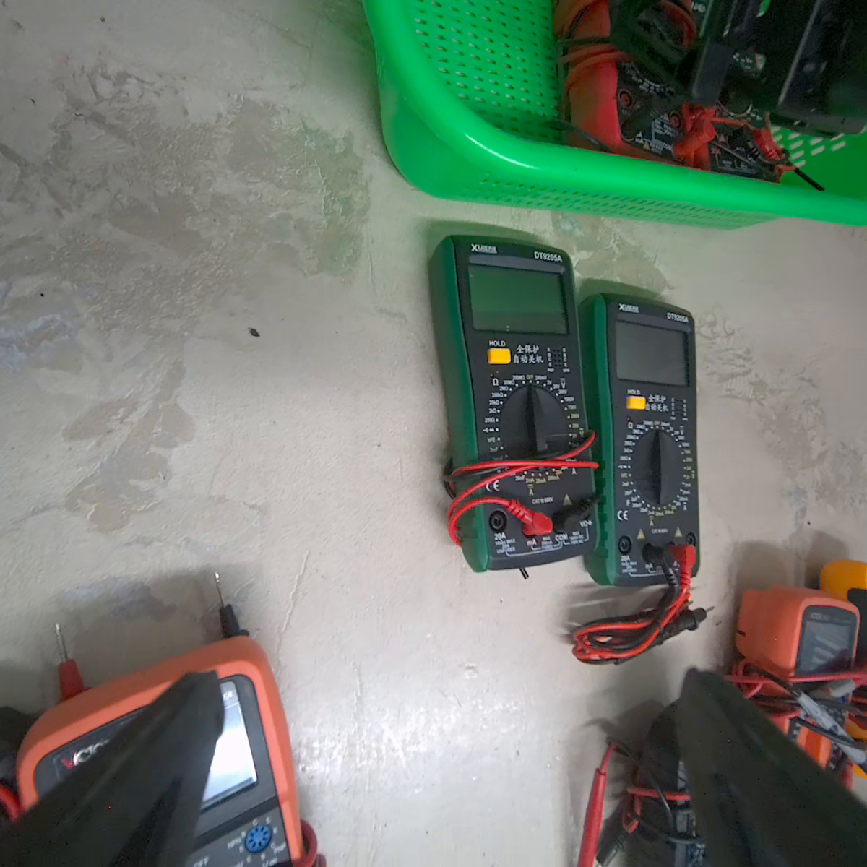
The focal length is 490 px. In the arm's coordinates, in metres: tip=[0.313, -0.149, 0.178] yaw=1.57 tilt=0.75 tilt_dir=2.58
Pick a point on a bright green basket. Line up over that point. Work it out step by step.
Bright green basket: at (468, 55)
Going straight down, the gripper lands at: (315, 579)
Error right in the picture ≈ 0.078 m
Error up in the picture ≈ 0.286 m
Picture right, in the arm's axes = (cos(yaw), sin(yaw)) = (cos(1.57), sin(1.57)) = (0.001, 1.000)
Picture up, in the arm's axes = (-sin(yaw), cos(yaw)) = (-1.000, 0.001)
Move = error right × picture right + error up × picture up = 0.078 × (0.001, 1.000) + 0.286 × (-1.000, 0.001) = (-0.286, 0.078) m
Target = tip + move = (0.313, -0.149) + (-0.286, 0.078) = (0.027, -0.071) m
Distance to move = √((-0.286)² + 0.078²) = 0.296 m
Lined up before the move (within 0.02 m)? 0.296 ≥ 0.02, so no
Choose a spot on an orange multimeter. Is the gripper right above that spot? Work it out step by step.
Orange multimeter: at (251, 820)
Going straight down, the gripper lands at: (315, 579)
Error right in the picture ≈ -0.028 m
Error up in the picture ≈ -0.073 m
Picture right, in the arm's axes = (cos(yaw), sin(yaw)) = (cos(1.57), sin(1.57)) = (0.001, 1.000)
Picture up, in the arm's axes = (-sin(yaw), cos(yaw)) = (-1.000, 0.001)
Move = error right × picture right + error up × picture up = -0.028 × (0.001, 1.000) + (-0.073) × (-1.000, 0.001) = (0.073, -0.028) m
Target = tip + move = (0.313, -0.149) + (0.073, -0.028) = (0.386, -0.177) m
Distance to move = √(0.073² + (-0.028)²) = 0.078 m
Lined up (within 0.02 m)? 0.078 ≥ 0.02, so no
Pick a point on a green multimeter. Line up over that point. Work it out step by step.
Green multimeter: at (641, 353)
Going straight down, the gripper lands at: (315, 579)
Error right in the picture ≈ 0.189 m
Error up in the picture ≈ 0.120 m
Picture right, in the arm's axes = (cos(yaw), sin(yaw)) = (cos(1.57), sin(1.57)) = (0.001, 1.000)
Picture up, in the arm's axes = (-sin(yaw), cos(yaw)) = (-1.000, 0.001)
Move = error right × picture right + error up × picture up = 0.189 × (0.001, 1.000) + 0.120 × (-1.000, 0.001) = (-0.120, 0.189) m
Target = tip + move = (0.313, -0.149) + (-0.120, 0.189) = (0.193, 0.040) m
Distance to move = √((-0.120)² + 0.189²) = 0.224 m
Lined up before the move (within 0.02 m)? 0.224 ≥ 0.02, so no
